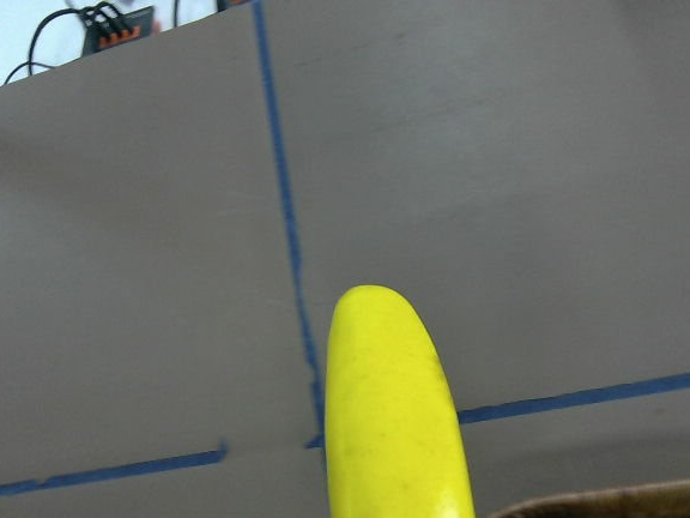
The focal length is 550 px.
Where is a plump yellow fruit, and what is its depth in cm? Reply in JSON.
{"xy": [397, 470], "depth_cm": 12.8}
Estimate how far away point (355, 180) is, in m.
0.465
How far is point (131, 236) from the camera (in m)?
0.506
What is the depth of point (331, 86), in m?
0.483
